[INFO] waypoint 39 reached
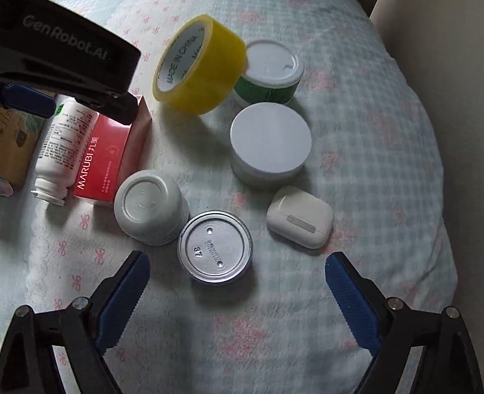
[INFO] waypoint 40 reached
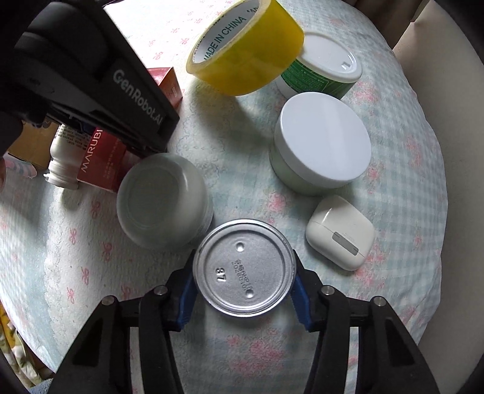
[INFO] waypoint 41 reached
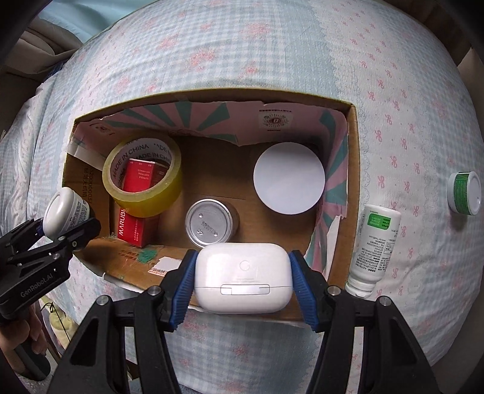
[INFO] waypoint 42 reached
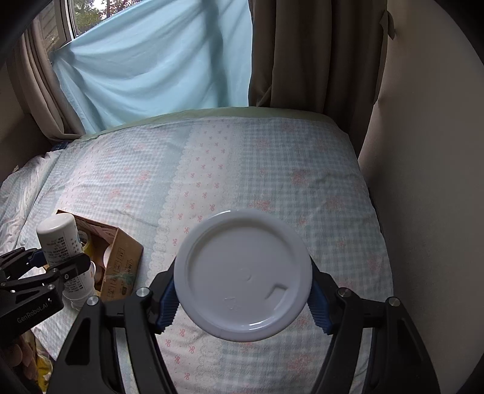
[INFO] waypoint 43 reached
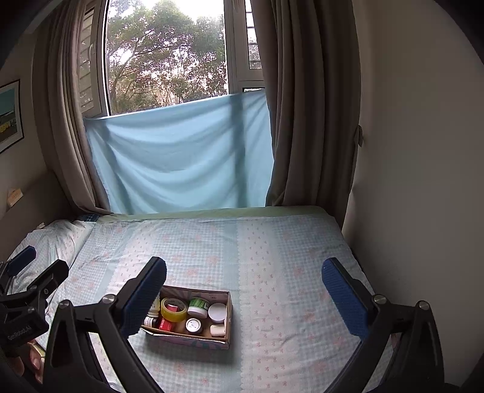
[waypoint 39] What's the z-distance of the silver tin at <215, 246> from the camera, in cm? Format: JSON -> {"result_cm": 16.1}
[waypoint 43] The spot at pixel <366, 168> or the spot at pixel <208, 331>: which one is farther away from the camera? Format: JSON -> {"result": "spot at pixel <366, 168>"}
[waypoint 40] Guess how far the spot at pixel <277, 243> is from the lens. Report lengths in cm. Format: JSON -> {"result_cm": 9.4}
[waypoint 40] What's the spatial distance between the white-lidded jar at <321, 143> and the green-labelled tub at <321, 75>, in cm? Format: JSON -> {"result_cm": 5.7}
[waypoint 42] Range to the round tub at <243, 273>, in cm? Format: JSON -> {"result_cm": 8.5}
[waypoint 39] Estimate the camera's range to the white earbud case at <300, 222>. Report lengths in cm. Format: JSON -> {"result_cm": 18.8}
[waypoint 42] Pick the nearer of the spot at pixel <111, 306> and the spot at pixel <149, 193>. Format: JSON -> {"result": "spot at pixel <111, 306>"}
